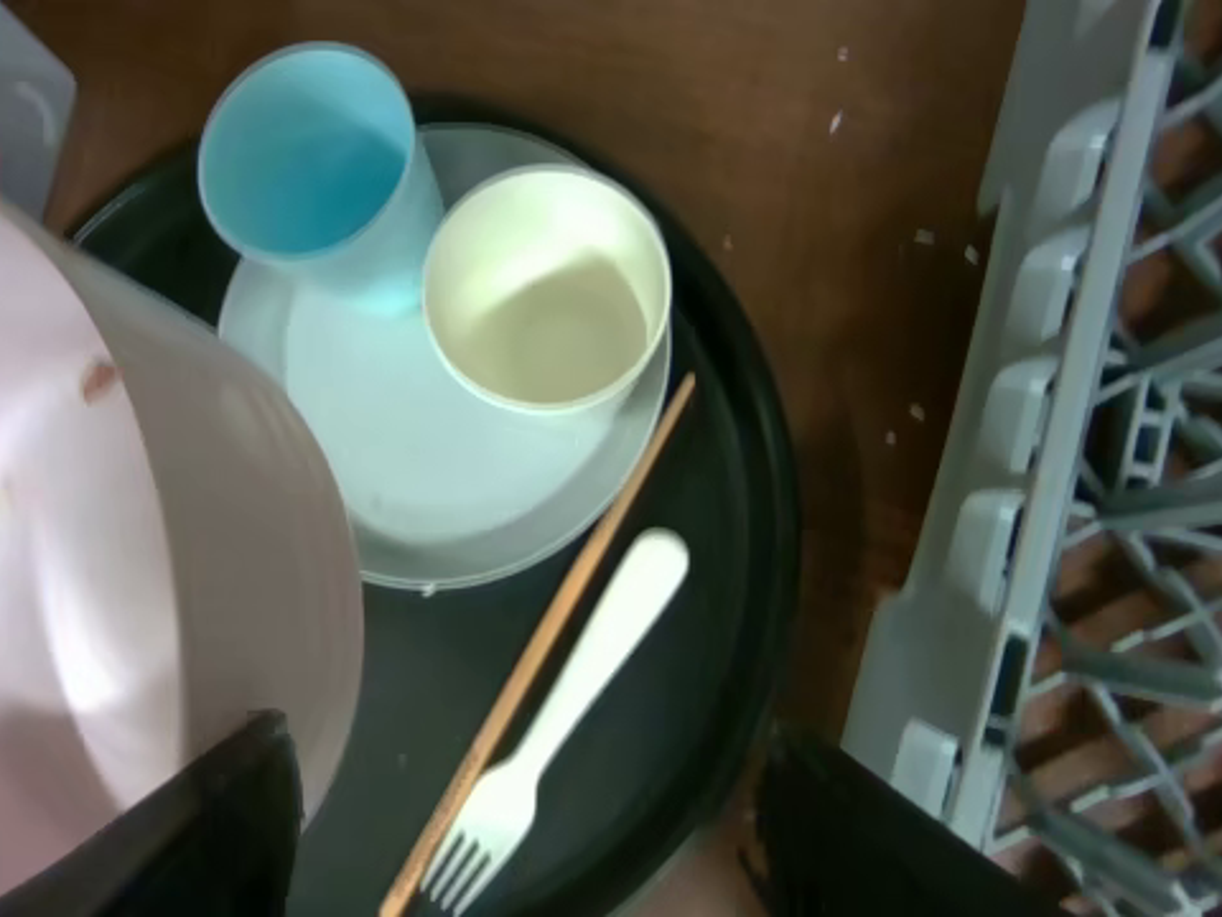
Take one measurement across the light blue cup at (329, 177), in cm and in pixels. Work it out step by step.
Physical span ≈ 7.6 cm
Edge pixels: (286, 272), (380, 65)
Apparent span = √((380 − 286)² + (272 − 65)²) = 227 px
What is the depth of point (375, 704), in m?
0.329
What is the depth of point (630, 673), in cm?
31.4
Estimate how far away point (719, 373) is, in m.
0.324
